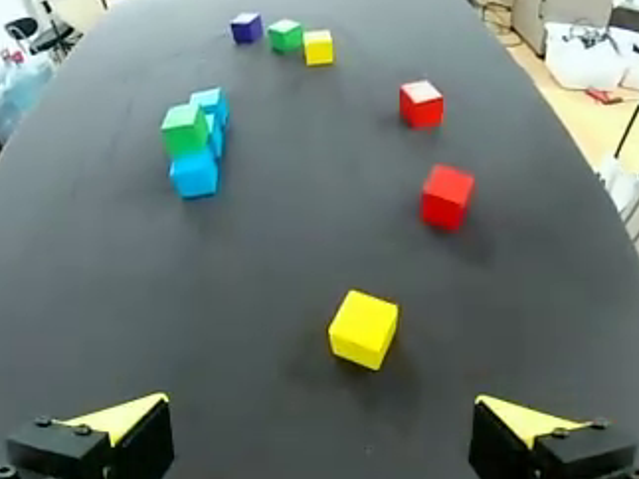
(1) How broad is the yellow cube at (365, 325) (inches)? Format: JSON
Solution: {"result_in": 1.3}
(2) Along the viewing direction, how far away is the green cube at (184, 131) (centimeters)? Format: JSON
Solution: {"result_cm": 30.7}
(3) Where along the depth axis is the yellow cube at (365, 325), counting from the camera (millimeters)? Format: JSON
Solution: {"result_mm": 228}
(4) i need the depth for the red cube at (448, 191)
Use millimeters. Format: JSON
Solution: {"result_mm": 277}
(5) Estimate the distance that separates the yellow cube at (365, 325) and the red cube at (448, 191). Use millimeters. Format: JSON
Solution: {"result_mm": 116}
